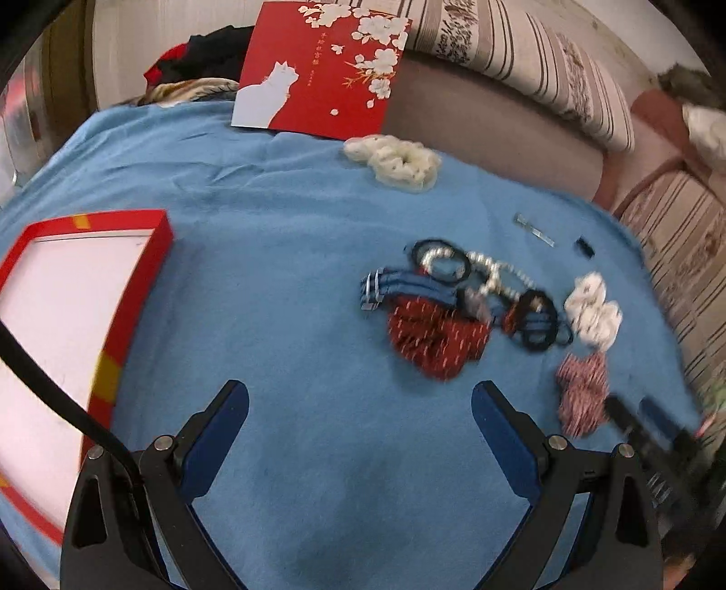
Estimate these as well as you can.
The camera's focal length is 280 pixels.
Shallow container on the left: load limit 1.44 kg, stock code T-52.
- What's the as-the-crow-flies distance from the cream scrunchie @ (399, 161) to the dark red dotted scrunchie @ (436, 338) in mm? Digits only.
= 236
- What's the depth of the cream scrunchie @ (399, 161) in this frame in mm? Digits only.
= 308
- How far does the dark red dotted scrunchie @ (436, 338) lie from the point of view of this shot in mm? Digits only.
= 177
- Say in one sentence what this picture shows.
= The picture shows a robot gripper over a blue cloth with hair accessories lying on it.
- Give the depth of the point at (306, 460) relative to the camera. (in mm) Digits only.
= 137
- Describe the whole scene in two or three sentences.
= A blue cloth is spread over a surface, with scrunchies and other hair accessories scattered across it. A shallow container with a red rim sits on the left, and a red card with white flowers and a cat stands at the back. Two dark gripper fingers with blue pads reach in from the bottom.
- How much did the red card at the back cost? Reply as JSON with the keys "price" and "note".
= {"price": null, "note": "The price can't be told from the photo."}
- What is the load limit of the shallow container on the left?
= The load limit of the shallow container is 1.44 kg.
